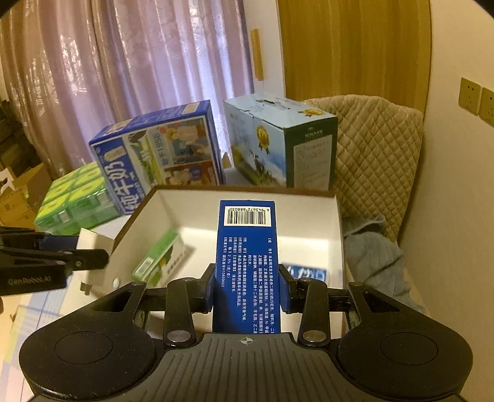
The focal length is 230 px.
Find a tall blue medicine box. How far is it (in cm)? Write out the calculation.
Location: (249, 263)
Edge pixels: (215, 266), (278, 266)
Apparent size = 278 - 215 = 63 px
Actual size ≈ 3.4 cm
Depth = focal length × actual size / apparent size = 230 × 3.4 / 63 = 12.4 cm
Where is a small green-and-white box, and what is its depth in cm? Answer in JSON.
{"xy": [161, 258], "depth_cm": 37.6}
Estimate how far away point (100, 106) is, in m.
1.181
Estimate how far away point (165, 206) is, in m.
0.467
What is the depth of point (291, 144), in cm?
37.1
